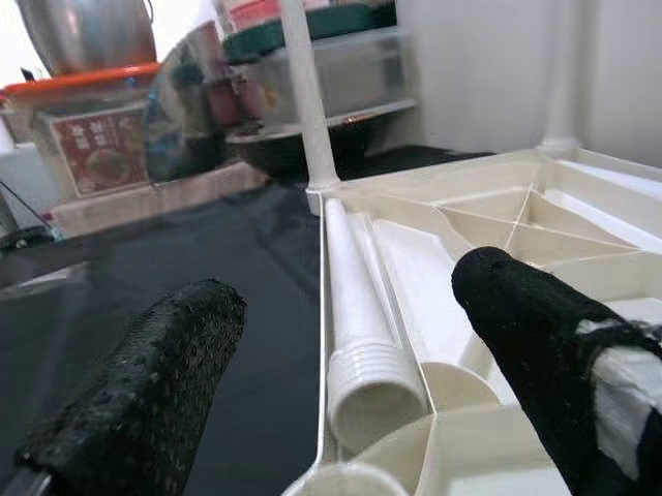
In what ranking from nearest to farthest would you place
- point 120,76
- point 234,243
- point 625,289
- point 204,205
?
point 625,289
point 234,243
point 204,205
point 120,76

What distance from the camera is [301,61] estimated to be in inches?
20.62

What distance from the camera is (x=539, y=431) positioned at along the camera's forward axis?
0.078 m

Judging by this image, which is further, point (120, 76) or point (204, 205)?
point (120, 76)

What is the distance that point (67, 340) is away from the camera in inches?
15.04

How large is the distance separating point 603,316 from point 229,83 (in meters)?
1.157

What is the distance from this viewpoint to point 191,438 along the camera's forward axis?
2.86 inches

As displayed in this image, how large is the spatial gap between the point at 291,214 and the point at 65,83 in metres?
0.672

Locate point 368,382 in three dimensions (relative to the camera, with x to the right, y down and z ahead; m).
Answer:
(0.015, 0.060, 0.186)

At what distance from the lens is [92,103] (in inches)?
36.52

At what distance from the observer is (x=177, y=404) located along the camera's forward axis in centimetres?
6.7

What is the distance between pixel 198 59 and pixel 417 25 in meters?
0.542

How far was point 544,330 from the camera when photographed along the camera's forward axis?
7.0 cm

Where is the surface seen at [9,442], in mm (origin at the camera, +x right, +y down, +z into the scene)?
(-209, 125, 270)

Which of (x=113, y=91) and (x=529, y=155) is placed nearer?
(x=529, y=155)

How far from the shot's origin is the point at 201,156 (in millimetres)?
1031

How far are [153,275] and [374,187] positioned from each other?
0.309 meters

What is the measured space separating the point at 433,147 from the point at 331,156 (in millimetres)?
355

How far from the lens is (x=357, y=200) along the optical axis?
1.837ft

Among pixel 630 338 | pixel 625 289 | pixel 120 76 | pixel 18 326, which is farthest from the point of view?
pixel 120 76

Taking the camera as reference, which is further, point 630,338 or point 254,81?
point 254,81

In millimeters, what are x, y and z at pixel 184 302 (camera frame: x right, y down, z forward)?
(-29, 11, 82)

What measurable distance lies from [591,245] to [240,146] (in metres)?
0.677
